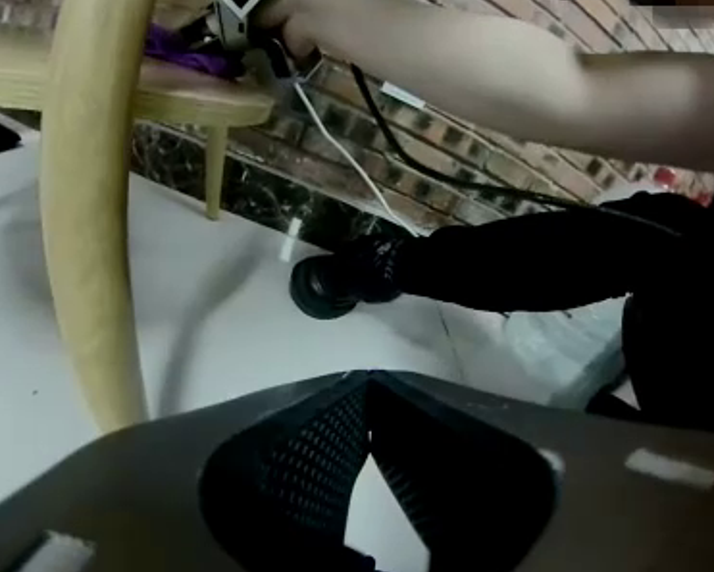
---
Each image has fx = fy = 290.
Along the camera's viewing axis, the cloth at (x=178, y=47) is 22.4 cm out.
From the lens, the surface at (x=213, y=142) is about 42.1 cm away.
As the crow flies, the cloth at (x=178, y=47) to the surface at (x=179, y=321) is 32.7 cm.
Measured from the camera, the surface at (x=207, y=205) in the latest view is 52.4 cm away.
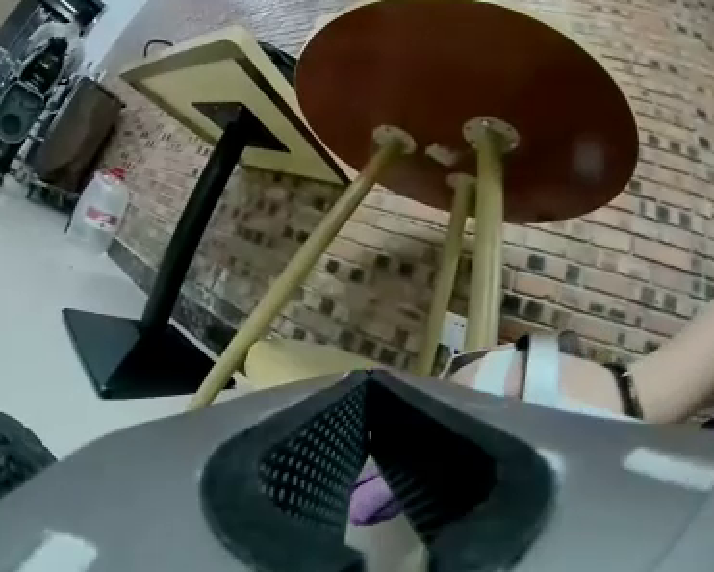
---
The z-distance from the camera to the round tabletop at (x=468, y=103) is 31.3 cm.
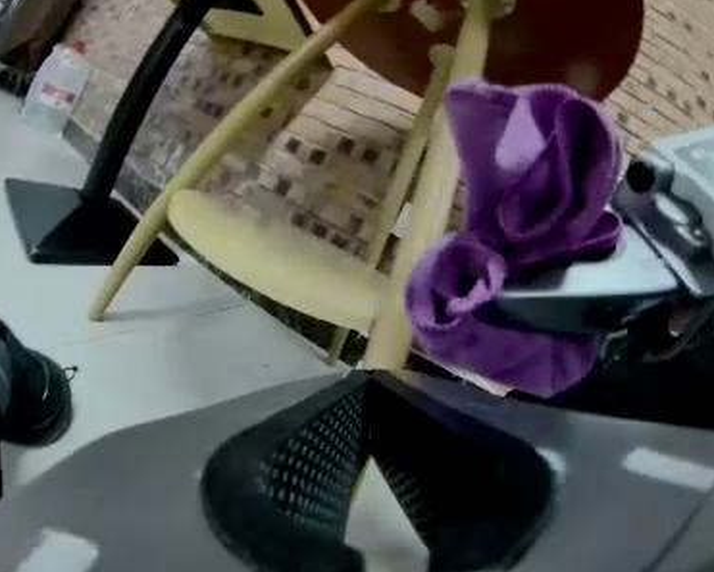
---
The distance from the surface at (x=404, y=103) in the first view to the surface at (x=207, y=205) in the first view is 43.2 cm.
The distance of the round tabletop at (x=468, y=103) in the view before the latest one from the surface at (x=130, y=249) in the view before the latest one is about 173.6 cm.
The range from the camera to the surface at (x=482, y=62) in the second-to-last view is 24.1 cm.
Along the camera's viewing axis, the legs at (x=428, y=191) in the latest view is 23.4 cm out.
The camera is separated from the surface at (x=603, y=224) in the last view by 11.4 cm.
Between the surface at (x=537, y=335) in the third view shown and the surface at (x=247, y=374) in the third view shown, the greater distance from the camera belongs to the surface at (x=247, y=374) in the third view shown.
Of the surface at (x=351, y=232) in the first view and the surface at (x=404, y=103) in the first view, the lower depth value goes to the surface at (x=404, y=103) in the first view.
